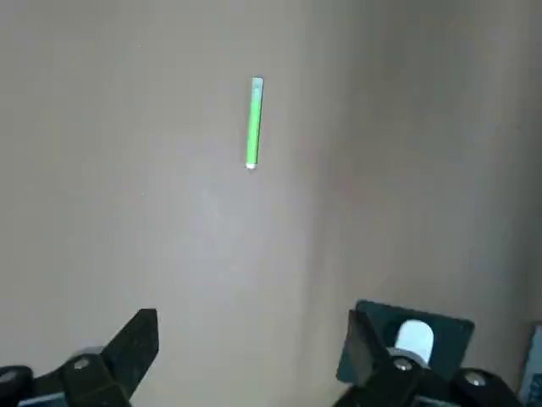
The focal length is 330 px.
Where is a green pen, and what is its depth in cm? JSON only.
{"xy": [252, 137], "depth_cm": 50.4}
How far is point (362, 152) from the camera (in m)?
0.505
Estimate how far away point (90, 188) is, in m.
0.532
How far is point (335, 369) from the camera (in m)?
0.582
